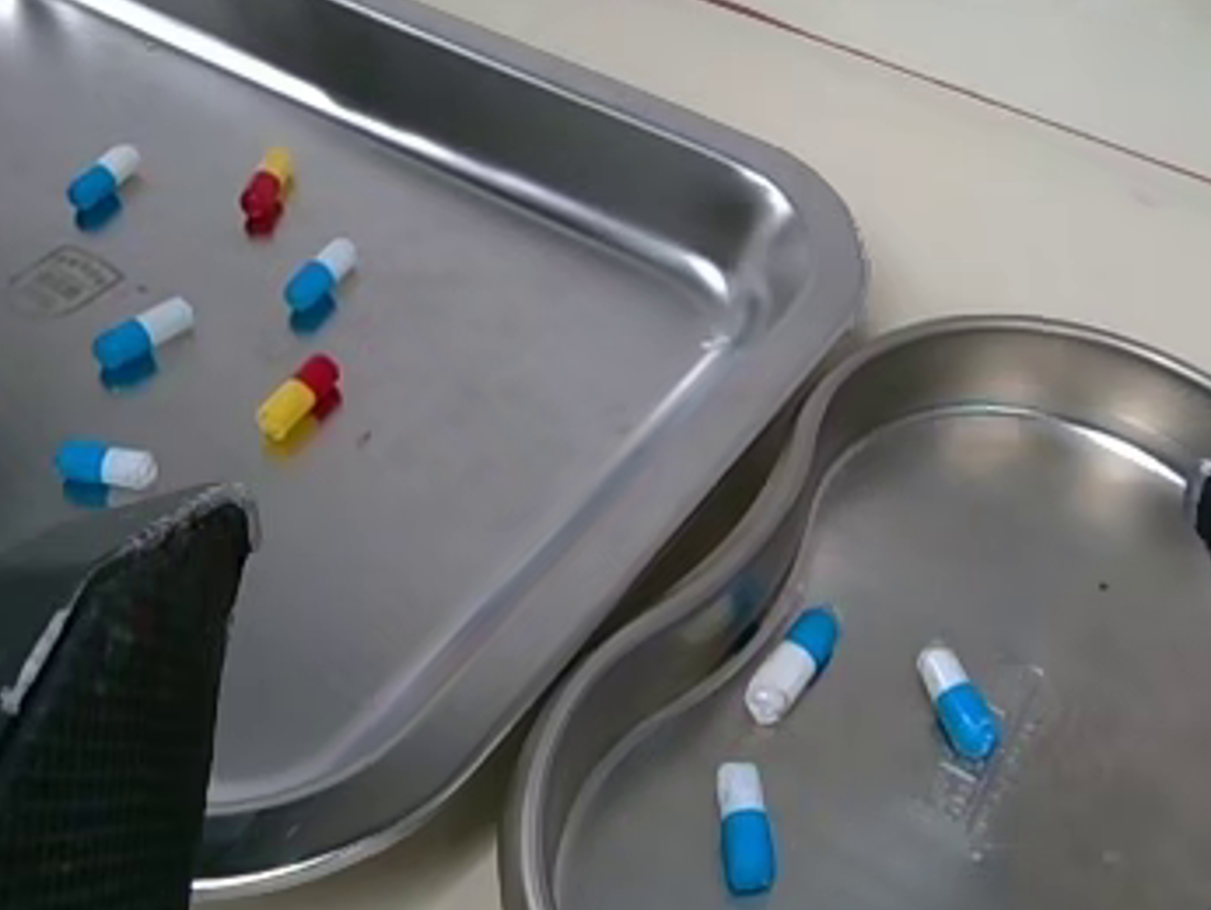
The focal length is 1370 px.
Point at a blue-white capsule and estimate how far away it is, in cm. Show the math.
Position in the image: (747, 831)
Edge pixels: (743, 763), (751, 892)
Size in the image = √((751 − 743)² + (892 − 763)²) = 129 px
Real size ≈ 1.9 cm
Distance = focal length × real size / size in the image = 1370 × 1.9 / 129 = 20.2 cm
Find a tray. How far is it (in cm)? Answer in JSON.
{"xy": [607, 285], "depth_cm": 30.6}
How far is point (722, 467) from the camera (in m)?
0.238
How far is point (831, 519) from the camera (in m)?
0.253
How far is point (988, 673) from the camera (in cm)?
23.4
